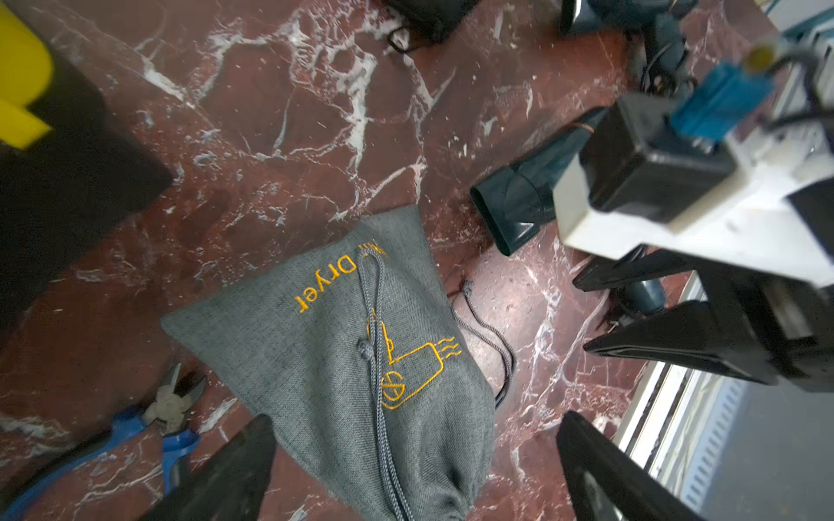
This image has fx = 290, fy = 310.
Relative to the black drawstring bag located at x=432, y=17, the gripper is on the left.
In image terms, the vertical direction the grey drawstring bag located at x=331, y=341 must move to reach the black drawstring bag located at x=432, y=17 is up.
Pushing the grey drawstring bag located at x=331, y=341 to the black drawstring bag located at x=432, y=17 moves it, in depth from the camera, farther
